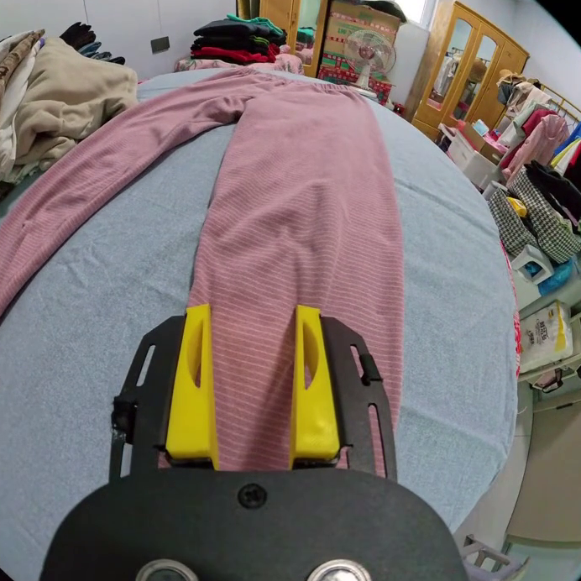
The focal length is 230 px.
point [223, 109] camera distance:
35 cm
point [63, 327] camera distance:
15 cm
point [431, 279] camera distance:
25 cm
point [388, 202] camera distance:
29 cm
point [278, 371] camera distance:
17 cm
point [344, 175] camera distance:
30 cm
